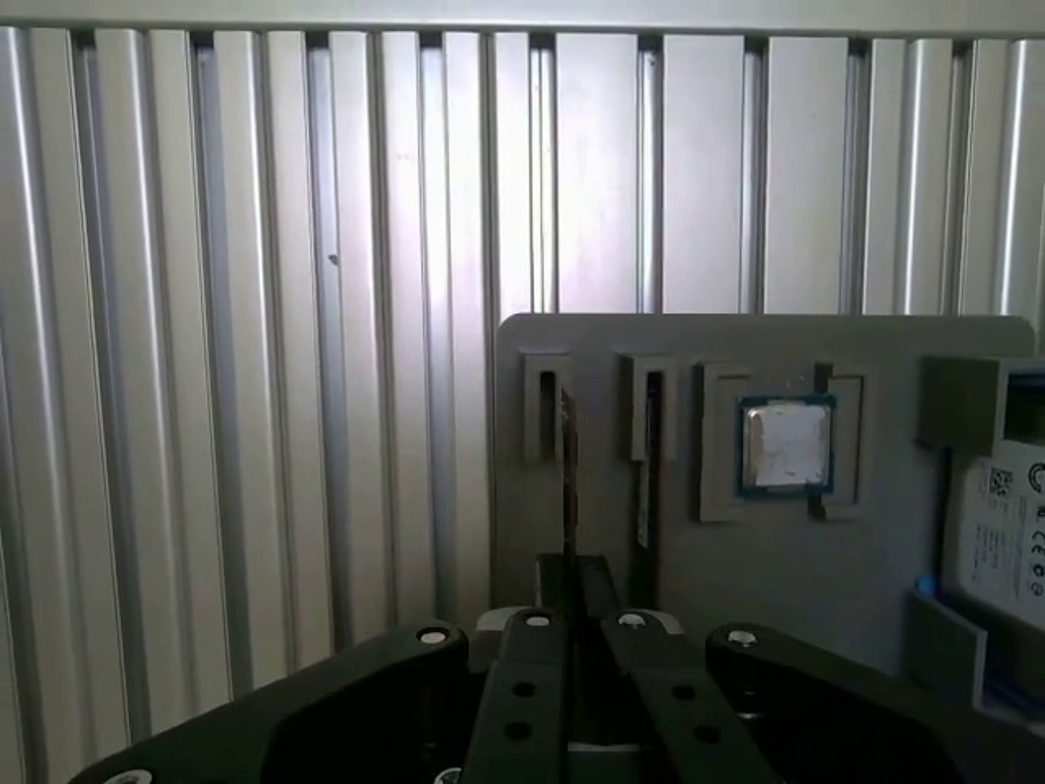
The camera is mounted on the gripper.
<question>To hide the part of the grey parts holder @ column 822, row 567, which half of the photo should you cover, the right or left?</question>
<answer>right</answer>
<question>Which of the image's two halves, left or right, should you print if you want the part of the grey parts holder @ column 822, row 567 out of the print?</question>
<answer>left</answer>
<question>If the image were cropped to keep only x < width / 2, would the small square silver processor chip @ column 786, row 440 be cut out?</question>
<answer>yes</answer>
